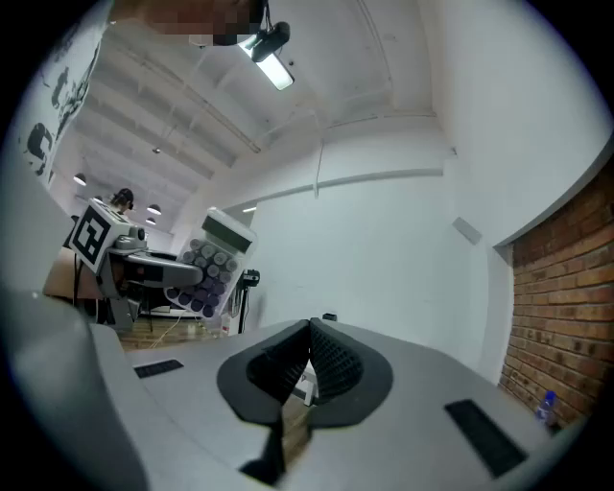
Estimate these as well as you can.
How much is the distance from the surface at (342,242) to the surface at (278,321) in m? Use a full sentence.
Answer: The distance separating the surface at (342,242) and the surface at (278,321) is roughly 1.04 meters.
Not the pixel distance, the real one: how far is the surface at (301,128) from the surface at (348,299) in m? Use a full sentence.
Answer: The straight-line distance between the surface at (301,128) and the surface at (348,299) is 2.93 meters.
How long would a straight line from the surface at (268,118) to the surface at (312,194) be in m? Use a full sentence.
Answer: A straight line from the surface at (268,118) to the surface at (312,194) would be 1.97 meters long.
